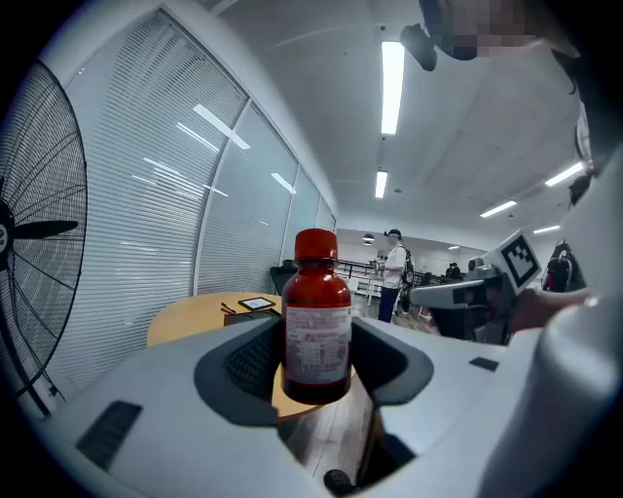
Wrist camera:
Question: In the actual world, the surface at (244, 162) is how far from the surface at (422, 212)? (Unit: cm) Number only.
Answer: 480

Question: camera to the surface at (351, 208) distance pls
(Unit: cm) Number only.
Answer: 450

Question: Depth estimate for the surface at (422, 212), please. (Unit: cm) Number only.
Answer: 381

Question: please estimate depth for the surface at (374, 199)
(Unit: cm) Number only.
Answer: 428

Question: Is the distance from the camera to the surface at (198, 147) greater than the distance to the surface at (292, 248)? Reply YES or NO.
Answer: NO

